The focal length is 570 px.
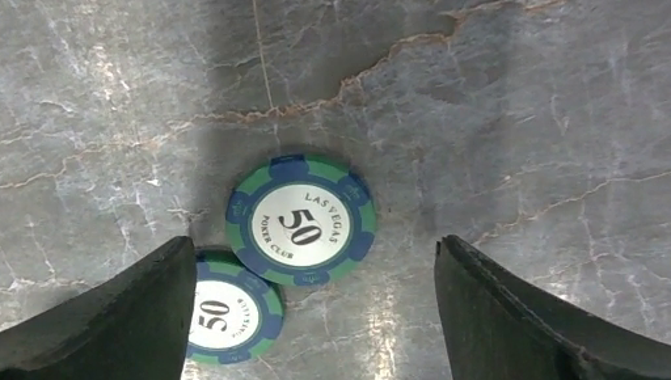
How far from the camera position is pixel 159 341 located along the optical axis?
0.112 meters

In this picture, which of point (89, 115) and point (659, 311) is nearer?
point (89, 115)

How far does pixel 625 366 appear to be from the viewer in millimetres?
66

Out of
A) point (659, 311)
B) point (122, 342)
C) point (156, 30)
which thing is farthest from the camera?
point (659, 311)

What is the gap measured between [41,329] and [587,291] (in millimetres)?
146

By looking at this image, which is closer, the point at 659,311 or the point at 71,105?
the point at 71,105

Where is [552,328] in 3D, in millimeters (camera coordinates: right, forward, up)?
(33, 87, -21)

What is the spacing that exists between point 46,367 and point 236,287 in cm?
9.2

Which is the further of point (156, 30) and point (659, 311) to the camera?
point (659, 311)

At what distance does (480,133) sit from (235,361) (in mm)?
99

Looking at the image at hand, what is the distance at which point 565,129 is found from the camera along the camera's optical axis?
14.2cm

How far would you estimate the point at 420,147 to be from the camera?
0.469 feet

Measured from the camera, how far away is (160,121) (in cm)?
13.7

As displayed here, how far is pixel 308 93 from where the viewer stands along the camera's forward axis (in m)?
0.135

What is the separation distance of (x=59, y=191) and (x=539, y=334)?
121 mm

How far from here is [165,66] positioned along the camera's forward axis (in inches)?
5.11

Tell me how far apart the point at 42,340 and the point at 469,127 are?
0.103 metres

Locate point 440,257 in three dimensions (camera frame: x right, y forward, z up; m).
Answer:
(0.026, 0.142, -0.017)

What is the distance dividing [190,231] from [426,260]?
0.216 ft

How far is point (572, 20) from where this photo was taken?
12.8 centimetres

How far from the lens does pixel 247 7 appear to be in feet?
0.407

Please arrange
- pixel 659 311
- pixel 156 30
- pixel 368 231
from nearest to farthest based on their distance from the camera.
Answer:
1. pixel 156 30
2. pixel 368 231
3. pixel 659 311

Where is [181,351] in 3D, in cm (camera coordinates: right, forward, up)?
(-3.5, 12.9, -3.7)
